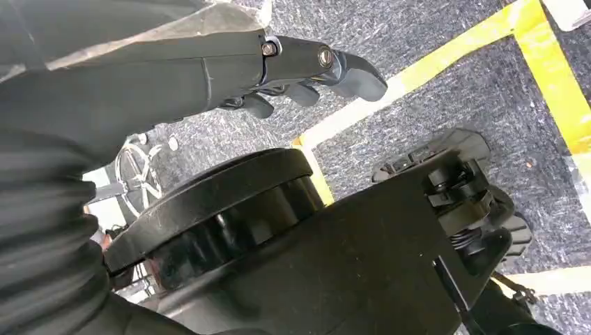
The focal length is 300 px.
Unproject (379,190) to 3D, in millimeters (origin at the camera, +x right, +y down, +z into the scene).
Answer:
(45, 12, 172)

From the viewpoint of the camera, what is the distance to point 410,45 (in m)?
0.595

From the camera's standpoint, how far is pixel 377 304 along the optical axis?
146 mm

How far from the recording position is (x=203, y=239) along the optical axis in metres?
0.140

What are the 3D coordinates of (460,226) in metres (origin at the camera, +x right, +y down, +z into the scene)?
(0.103, 0.037, 0.192)

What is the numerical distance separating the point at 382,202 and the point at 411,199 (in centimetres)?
2.3

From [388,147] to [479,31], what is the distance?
27.1cm

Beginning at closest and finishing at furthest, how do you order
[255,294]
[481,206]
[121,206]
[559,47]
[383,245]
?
[255,294] < [383,245] < [481,206] < [559,47] < [121,206]

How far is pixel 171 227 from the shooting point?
14.0 centimetres

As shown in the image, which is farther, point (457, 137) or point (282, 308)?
point (457, 137)

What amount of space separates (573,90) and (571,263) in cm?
30.0

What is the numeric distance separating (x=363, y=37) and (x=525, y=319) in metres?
0.567

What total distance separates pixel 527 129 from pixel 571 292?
0.998 feet

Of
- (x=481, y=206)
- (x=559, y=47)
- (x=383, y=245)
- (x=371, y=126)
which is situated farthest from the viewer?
(x=371, y=126)

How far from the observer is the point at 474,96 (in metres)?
0.549

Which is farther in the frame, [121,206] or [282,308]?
[121,206]

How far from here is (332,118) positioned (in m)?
0.730

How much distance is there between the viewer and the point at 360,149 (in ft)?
2.309

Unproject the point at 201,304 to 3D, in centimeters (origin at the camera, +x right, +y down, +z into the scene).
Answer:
(-4.3, 5.9, 12.8)

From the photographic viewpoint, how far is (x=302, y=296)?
13.5cm

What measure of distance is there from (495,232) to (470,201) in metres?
0.036

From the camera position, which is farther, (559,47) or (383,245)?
(559,47)

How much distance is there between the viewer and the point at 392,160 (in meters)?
0.664
